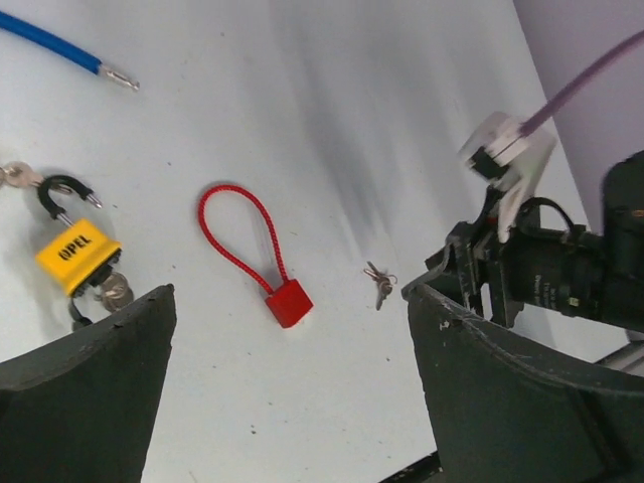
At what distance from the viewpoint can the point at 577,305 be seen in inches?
11.49

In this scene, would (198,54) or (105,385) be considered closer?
(105,385)

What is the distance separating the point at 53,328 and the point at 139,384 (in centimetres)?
22.5

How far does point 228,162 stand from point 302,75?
0.145 metres

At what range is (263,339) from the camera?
37.1 cm

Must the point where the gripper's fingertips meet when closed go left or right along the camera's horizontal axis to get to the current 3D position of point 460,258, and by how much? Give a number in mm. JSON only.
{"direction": "right", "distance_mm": 107}

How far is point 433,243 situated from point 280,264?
213mm

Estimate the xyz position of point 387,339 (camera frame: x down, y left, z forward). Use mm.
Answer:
(100, -66, 445)

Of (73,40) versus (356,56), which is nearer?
(73,40)

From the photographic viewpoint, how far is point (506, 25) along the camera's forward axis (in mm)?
742

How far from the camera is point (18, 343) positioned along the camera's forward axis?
10.82 inches

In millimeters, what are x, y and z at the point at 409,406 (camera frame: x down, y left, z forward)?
(165, -86, 439)

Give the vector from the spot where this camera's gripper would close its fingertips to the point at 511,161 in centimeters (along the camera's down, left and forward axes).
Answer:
(-6.9, -12.8, 12.7)

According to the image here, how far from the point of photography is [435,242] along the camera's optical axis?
0.517 meters

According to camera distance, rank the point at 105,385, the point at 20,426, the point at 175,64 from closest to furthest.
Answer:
the point at 20,426, the point at 105,385, the point at 175,64

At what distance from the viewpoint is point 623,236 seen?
23.7 centimetres

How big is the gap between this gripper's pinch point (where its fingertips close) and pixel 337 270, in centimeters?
28.4

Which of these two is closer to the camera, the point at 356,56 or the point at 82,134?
the point at 82,134

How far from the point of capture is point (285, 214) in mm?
414

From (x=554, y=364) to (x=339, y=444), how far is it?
0.346 meters

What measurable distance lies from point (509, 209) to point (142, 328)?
25.7 cm

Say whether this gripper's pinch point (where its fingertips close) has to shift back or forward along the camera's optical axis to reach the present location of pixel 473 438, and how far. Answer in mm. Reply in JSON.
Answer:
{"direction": "back", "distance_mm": 51}

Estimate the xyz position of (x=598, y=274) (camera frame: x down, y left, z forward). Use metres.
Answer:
(0.021, -0.173, 0.281)

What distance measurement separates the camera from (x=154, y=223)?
0.344m

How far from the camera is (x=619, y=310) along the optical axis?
27.5 cm

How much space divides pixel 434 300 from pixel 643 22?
789 millimetres

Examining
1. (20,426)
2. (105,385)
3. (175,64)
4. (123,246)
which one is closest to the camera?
(20,426)
